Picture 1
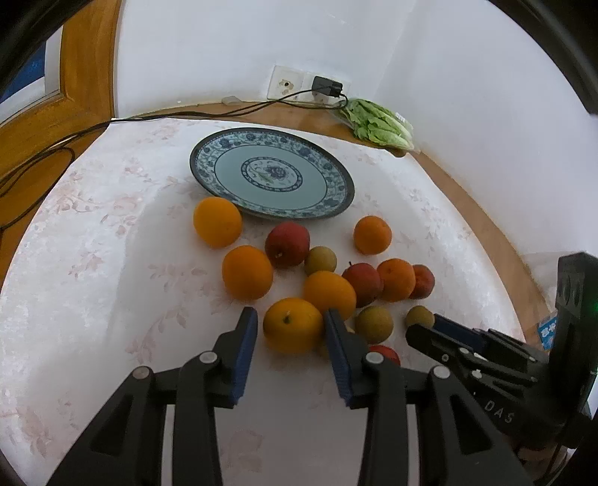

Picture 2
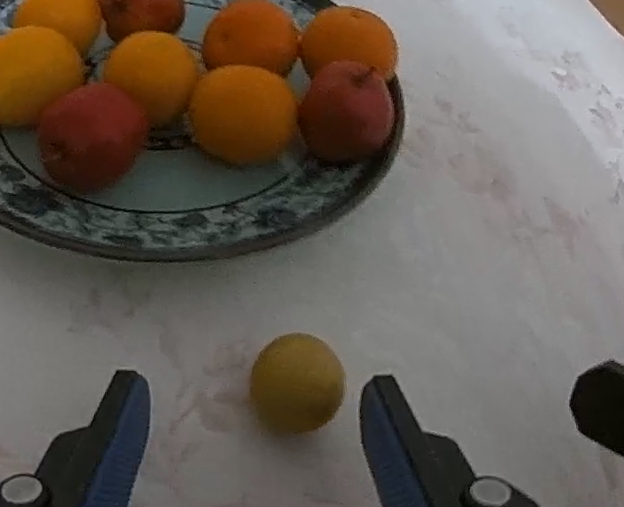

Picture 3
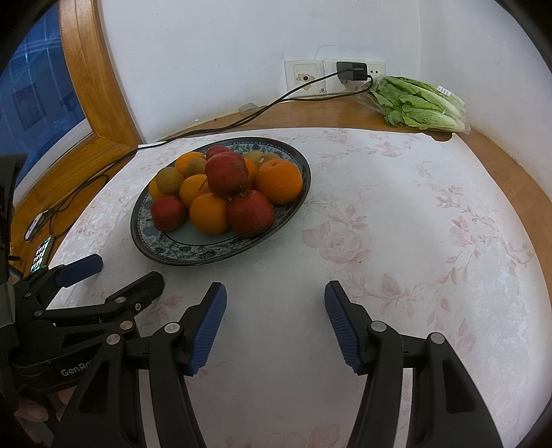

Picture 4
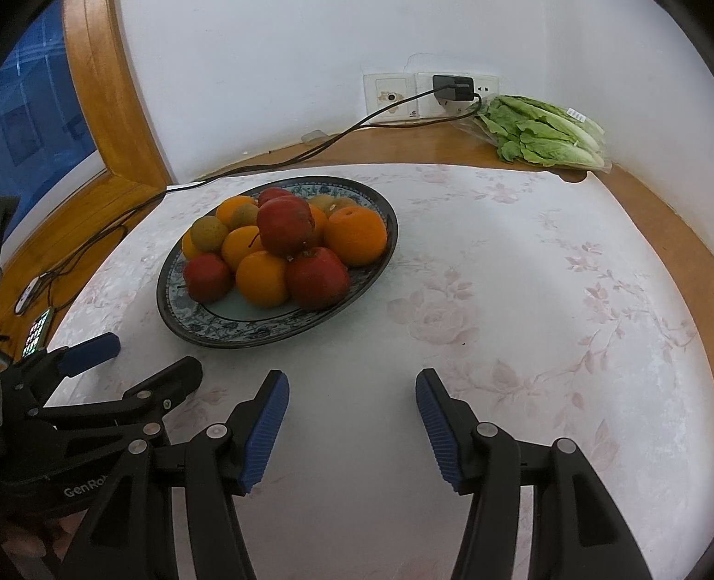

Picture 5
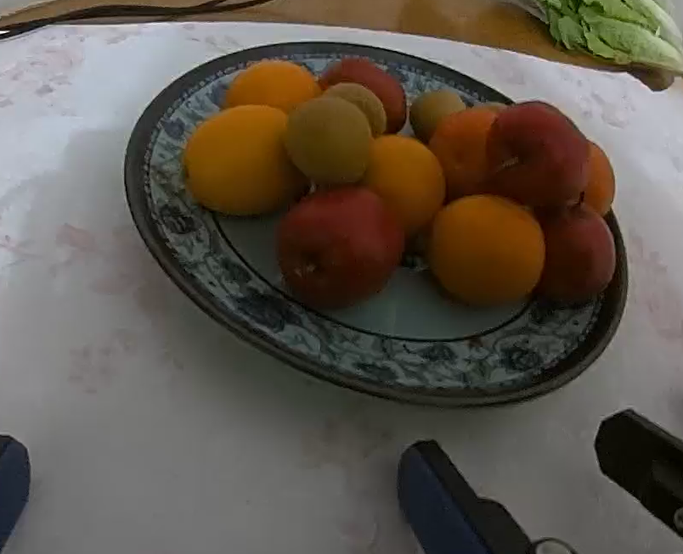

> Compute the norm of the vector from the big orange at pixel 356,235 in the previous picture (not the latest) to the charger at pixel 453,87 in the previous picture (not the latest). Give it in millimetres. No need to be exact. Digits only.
348
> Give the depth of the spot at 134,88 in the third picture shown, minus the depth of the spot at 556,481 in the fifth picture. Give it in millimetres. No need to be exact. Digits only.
145
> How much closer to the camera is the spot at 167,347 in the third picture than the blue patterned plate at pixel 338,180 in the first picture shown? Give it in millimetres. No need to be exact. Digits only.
188
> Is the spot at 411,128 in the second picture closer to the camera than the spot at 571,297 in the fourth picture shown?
Nope
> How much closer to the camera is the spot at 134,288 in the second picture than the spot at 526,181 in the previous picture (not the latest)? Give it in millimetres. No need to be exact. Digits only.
95
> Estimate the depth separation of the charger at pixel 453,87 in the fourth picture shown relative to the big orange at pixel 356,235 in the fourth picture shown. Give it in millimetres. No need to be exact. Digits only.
172
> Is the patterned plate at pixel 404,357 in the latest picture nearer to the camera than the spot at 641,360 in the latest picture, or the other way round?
patterned plate at pixel 404,357 in the latest picture
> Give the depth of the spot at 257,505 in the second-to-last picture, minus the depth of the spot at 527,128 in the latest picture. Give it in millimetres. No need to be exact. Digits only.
-42
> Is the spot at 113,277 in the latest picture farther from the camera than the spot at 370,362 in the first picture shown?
Yep
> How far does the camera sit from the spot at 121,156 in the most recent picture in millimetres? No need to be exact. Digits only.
175
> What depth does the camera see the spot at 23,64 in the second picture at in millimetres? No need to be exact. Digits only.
144
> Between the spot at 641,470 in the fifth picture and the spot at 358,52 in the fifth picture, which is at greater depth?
spot at 358,52 in the fifth picture
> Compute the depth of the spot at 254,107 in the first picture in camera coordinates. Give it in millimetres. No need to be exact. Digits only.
386
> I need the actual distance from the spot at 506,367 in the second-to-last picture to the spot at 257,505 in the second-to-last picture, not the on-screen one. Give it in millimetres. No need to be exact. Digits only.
132
